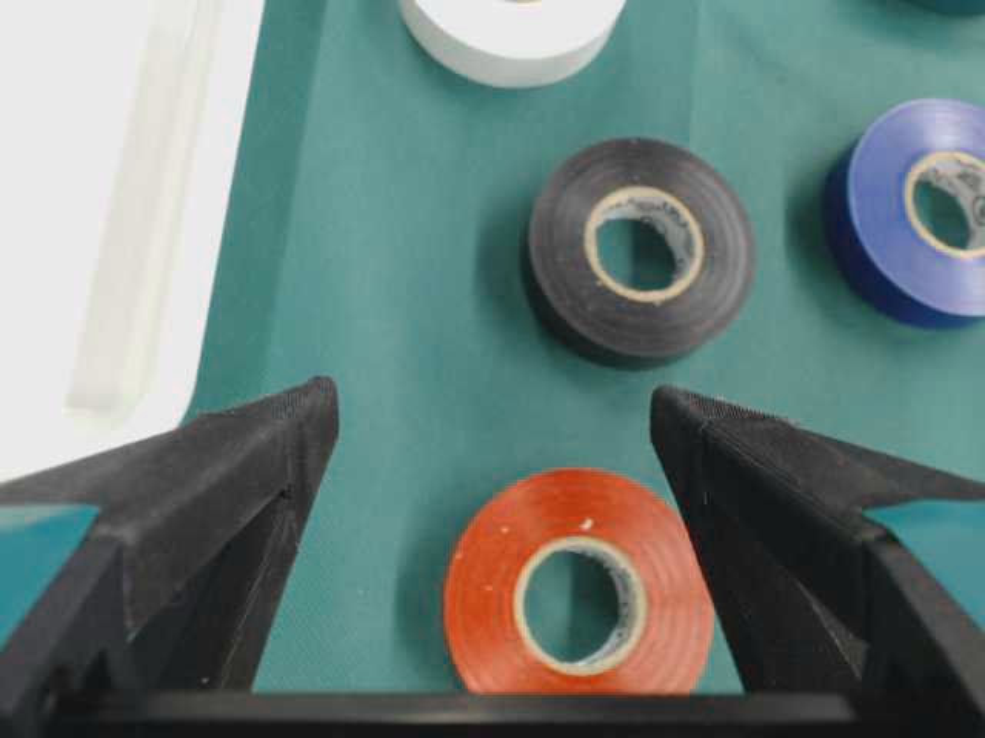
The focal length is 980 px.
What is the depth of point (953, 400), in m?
0.312
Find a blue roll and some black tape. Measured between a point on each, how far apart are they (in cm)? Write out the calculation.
Blue roll: at (921, 280), depth ≈ 30.1 cm
Black tape: at (607, 323), depth ≈ 28.4 cm
Difference across the image ≈ 10.0 cm
Depth difference = 30.1 - 28.4 = 1.7 cm
Total distance = √(difference across the image² + depth difference²) = √(10.0² + 1.7²) = 10.1 cm
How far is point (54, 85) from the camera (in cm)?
29.3
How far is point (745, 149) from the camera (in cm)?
32.4
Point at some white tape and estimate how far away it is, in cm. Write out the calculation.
Position in the image: (497, 42)
Opposite edges: (420, 43), (604, 43)
Size in the image = 604 - 420 = 184 px
Actual size ≈ 5.9 cm
Distance from the camera = focal length · actual size / size in the image = 980 · 5.9 / 184 = 31.4 cm
